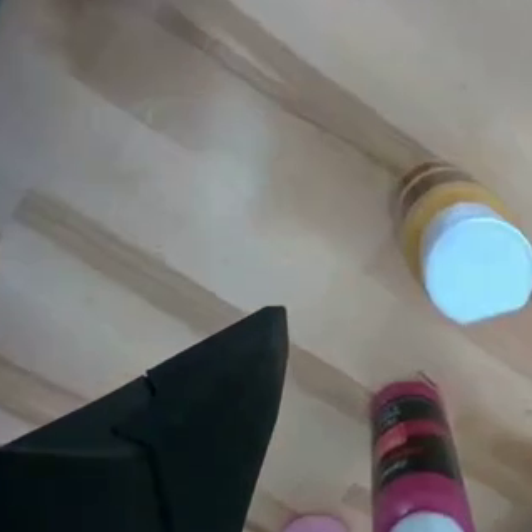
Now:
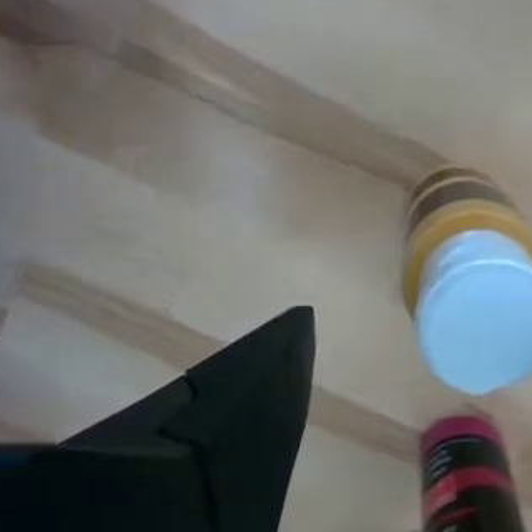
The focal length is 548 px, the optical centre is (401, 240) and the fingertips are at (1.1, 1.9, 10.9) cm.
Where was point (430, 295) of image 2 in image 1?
[438, 243]
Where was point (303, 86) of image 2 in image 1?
[320, 71]
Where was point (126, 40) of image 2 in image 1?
[167, 5]
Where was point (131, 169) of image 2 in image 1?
[148, 120]
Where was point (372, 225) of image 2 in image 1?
[360, 203]
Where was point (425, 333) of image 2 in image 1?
[429, 276]
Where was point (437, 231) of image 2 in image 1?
[440, 200]
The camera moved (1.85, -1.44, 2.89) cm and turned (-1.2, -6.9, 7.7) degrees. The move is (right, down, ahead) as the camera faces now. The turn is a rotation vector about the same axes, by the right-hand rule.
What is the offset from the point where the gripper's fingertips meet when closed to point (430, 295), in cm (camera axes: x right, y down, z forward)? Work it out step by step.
Match in image 1: (438, 243)
Lens distortion: small
Without the rotation = (438, 243) rotated by (1.2, 6.9, -7.7) degrees = (504, 222)
Parallax in x = 504 − 430 = 74 px
Pixels from centre = 504 − 401 = 103 px
Depth = (focal length × move right − pixels from centre × move ahead) ÷ parallax = (548 × 1.85 − 103 × 2.89) ÷ 74 = (1013.8 − 297.67) ÷ 74 = 716.13 ÷ 74 = 9.7 cm
Right of the camera = (x − centre x) × depth ÷ focal length = (430 − 401) × 9.7 ÷ 548 = 0.5 cm
Down from the camera = (y − centre y) × depth ÷ focal length = (295 − 240) × 9.7 ÷ 548 = 1.0 cm
Offset = (right, down, depth) − fingertips = (0.5, 1.0, 9.7) − (1.1, 1.9, 10.9) = (-0.6, -0.9, -1.2) cm
If I closed now, would that point be between the fingertips? maybe
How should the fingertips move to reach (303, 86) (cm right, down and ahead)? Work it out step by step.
Match in image 1: (320, 71)
Lens distortion: small
Without the rotation = (320, 71) rotated by (1.2, 6.9, -7.7) degrees = (364, 69)
Parallax in x = 364 − 303 = 61 px
Pixels from centre = 364 − 401 = -37 px
Depth = (focal length × move right − pixels from centre × move ahead) ÷ parallax = (548 × 1.85 − (-37) × 2.89) ÷ 61 = (1013.8 − (-106.93)) ÷ 61 = 1120.73 ÷ 61 = 18.4 cm
Right of the camera = (x − centre x) × depth ÷ focal length = (303 − 401) × 18.4 ÷ 548 = -3.3 cm
Down from the camera = (y − centre y) × depth ÷ focal length = (86 − 240) × 18.4 ÷ 548 = -5.2 cm
Offset = (right, down, depth) − fingertips = (-3.3, -5.2, 18.4) − (1.1, 1.9, 10.9) = (-4.4, -7.1, 7.5) cm
If I closed now, would that point be between the fingertips? no
